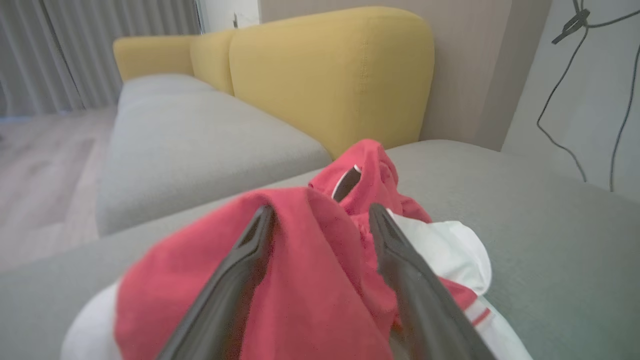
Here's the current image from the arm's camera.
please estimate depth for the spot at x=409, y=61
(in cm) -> Estimated at 61.4 centimetres.
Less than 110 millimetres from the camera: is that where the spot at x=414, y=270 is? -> yep
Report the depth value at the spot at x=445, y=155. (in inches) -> Somewhere near 21.0 inches.
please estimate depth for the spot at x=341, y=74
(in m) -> 0.611 metres or so.
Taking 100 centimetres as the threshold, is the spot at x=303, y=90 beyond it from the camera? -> nope
